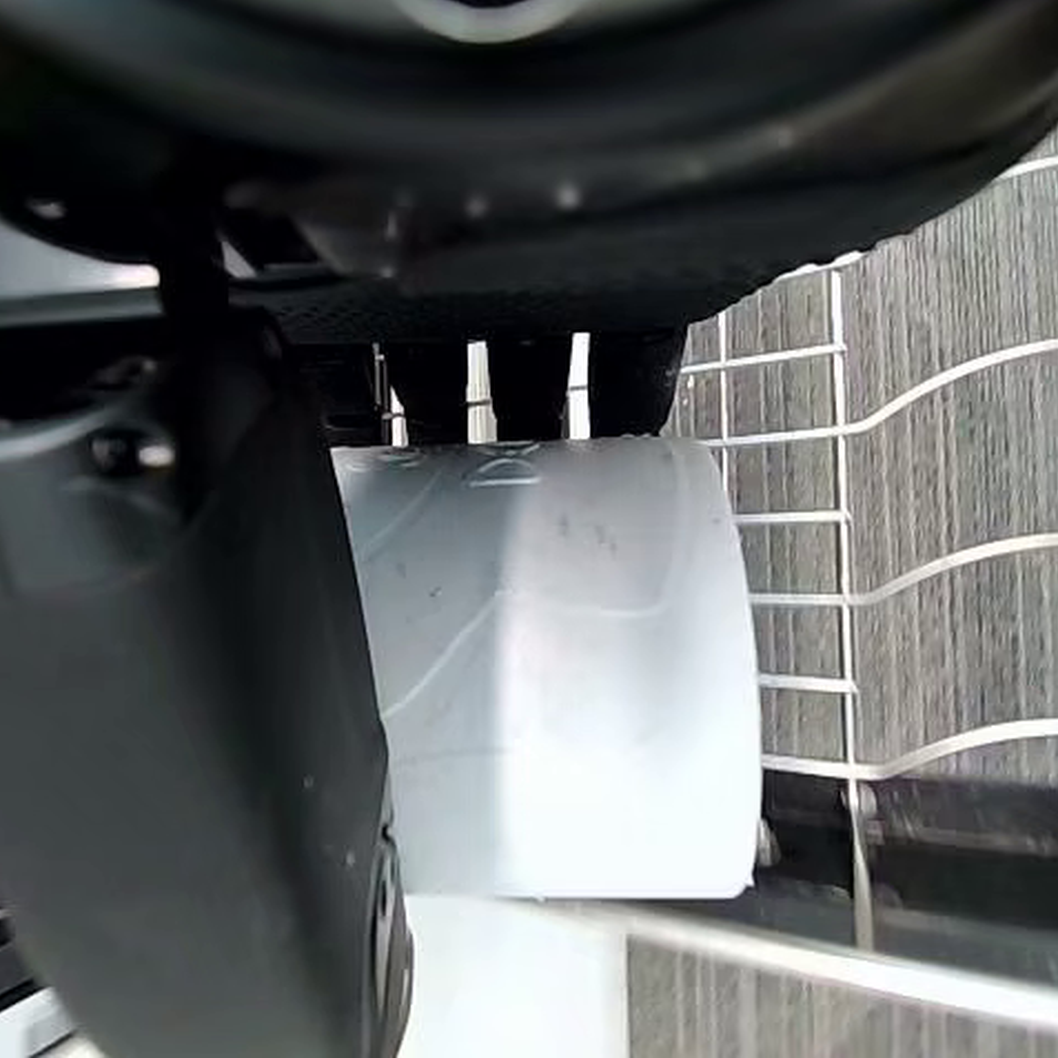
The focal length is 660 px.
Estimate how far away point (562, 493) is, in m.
0.10
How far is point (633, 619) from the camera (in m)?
0.09
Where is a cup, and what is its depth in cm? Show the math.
Position in the image: (560, 659)
Edge pixels: (541, 441), (561, 898)
Span in the image = sqrt((561 - 541)^2 + (898 - 441)^2) = 457 px
Real span: about 6.5 cm
Distance from the camera = focal length * real span / span in the image = 660 * 6.5 / 457 = 9.4 cm
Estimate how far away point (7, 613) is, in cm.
4.4
